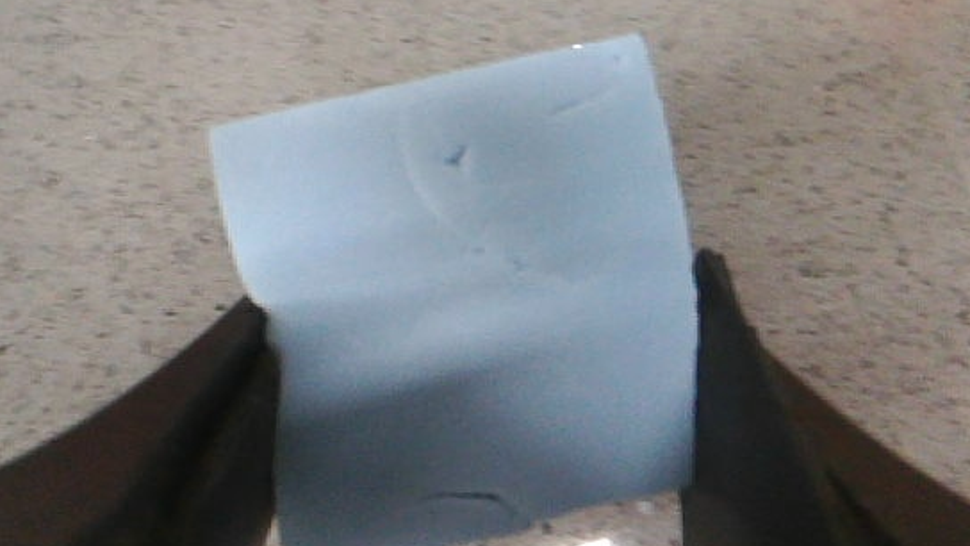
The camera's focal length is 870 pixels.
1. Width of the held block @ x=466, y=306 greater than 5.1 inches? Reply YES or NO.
NO
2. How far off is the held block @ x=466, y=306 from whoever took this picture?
11 centimetres
